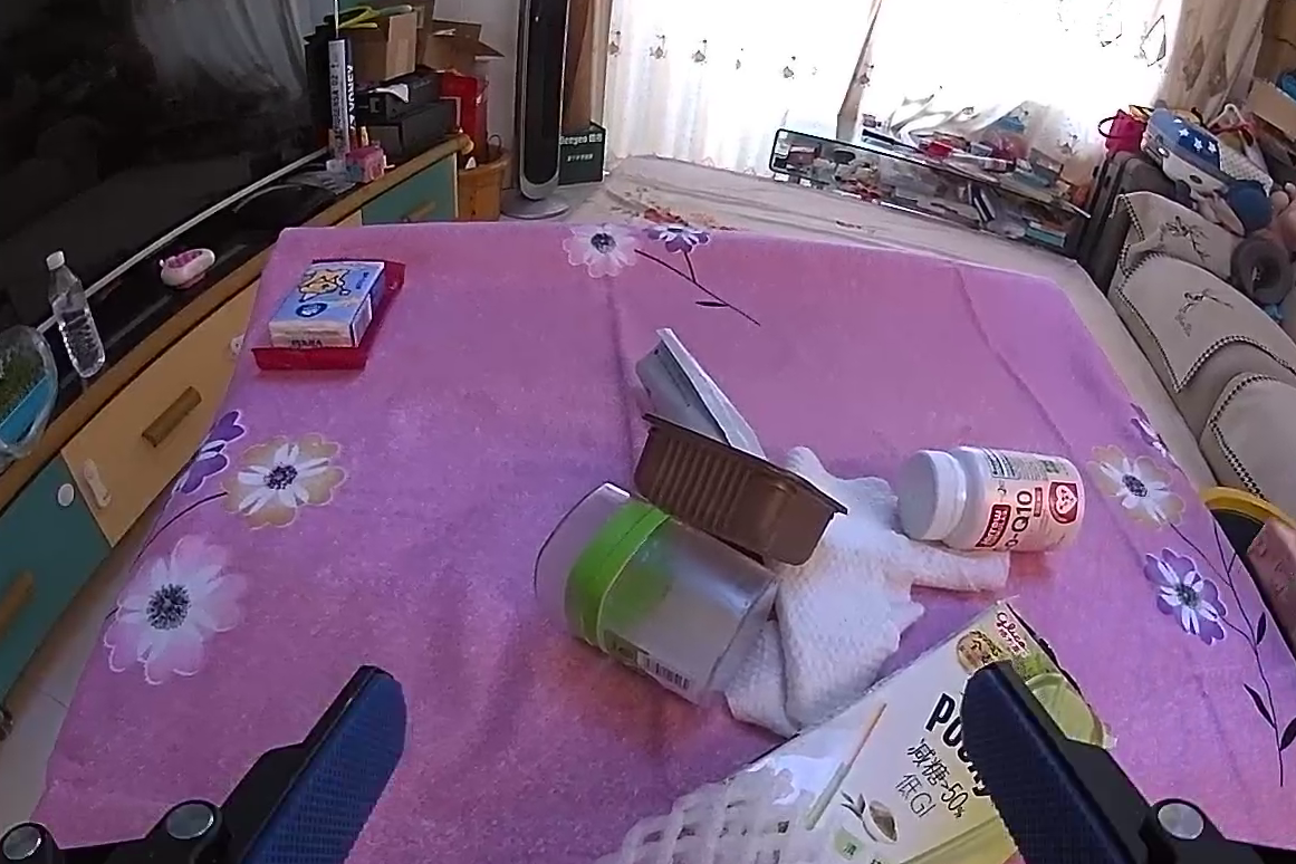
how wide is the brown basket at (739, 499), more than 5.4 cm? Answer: No
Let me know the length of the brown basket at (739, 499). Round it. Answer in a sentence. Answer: The longest measurement of the brown basket at (739, 499) is around 7 cm.
